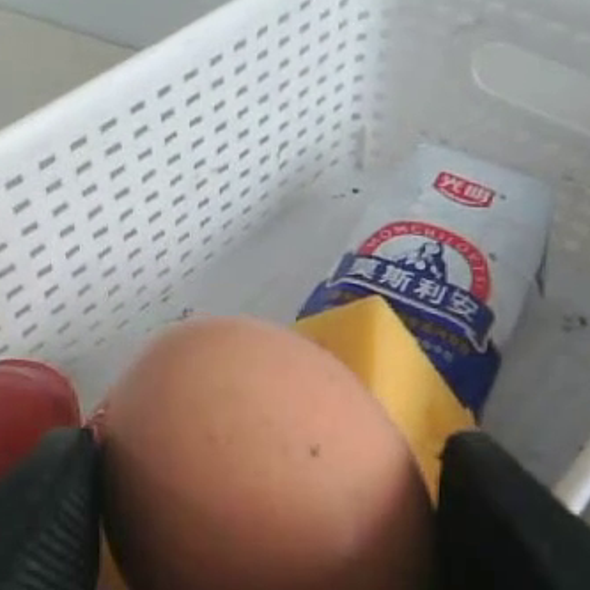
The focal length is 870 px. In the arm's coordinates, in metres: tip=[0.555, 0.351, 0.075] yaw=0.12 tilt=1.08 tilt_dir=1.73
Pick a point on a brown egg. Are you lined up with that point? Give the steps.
Brown egg: pixel (266, 482)
Going straight down, the gripper lands at: (260, 483)
Offset right in the picture ≈ 0.002 m
Offset up in the picture ≈ -0.010 m
Picture right, in the arm's axes = (cos(yaw), sin(yaw)) = (cos(0.12), sin(0.12)) = (0.993, 0.120)
Picture up, in the arm's axes = (-sin(yaw), cos(yaw)) = (-0.120, 0.993)
Move = offset right × picture right + offset up × picture up = 0.002 × (0.993, 0.120) + (-0.010) × (-0.120, 0.993) = (0.003, -0.010) m
New position = tip + move = (0.555, 0.351) + (0.003, -0.010) = (0.558, 0.341) m
Length of the move = √(0.003² + (-0.010)²) = 0.010 m
Lined up (within 0.02 m)? 0.010 < 0.02, so yes
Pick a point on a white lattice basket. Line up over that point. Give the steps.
White lattice basket: pixel (232, 110)
Going straight down, the gripper lands at: (260, 483)
Offset right in the picture ≈ -0.012 m
Offset up in the picture ≈ 0.146 m
Picture right, in the arm's axes = (cos(yaw), sin(yaw)) = (cos(0.12), sin(0.12)) = (0.993, 0.120)
Picture up, in the arm's axes = (-sin(yaw), cos(yaw)) = (-0.120, 0.993)
Move = offset right × picture right + offset up × picture up = -0.012 × (0.993, 0.120) + 0.146 × (-0.120, 0.993) = (-0.029, 0.144) m
New position = tip + move = (0.555, 0.351) + (-0.029, 0.144) = (0.526, 0.495) m
Length of the move = √((-0.029)² + 0.144²) = 0.147 m
Lined up to begin with (within 0.02 m)? 0.147 ≥ 0.02, so no
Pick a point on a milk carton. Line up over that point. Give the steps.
Milk carton: pixel (456, 263)
Going straight down, the gripper lands at: (260, 483)
Offset right in the picture ≈ 0.047 m
Offset up in the picture ≈ 0.092 m
Picture right, in the arm's axes = (cos(yaw), sin(yaw)) = (cos(0.12), sin(0.12)) = (0.993, 0.120)
Picture up, in the arm's axes = (-sin(yaw), cos(yaw)) = (-0.120, 0.993)
Move = offset right × picture right + offset up × picture up = 0.047 × (0.993, 0.120) + 0.092 × (-0.120, 0.993) = (0.036, 0.097) m
New position = tip + move = (0.555, 0.351) + (0.036, 0.097) = (0.591, 0.448) m
Length of the move = √(0.036² + 0.097²) = 0.103 m
Lined up to begin with (within 0.02 m)? 0.103 ≥ 0.02, so no
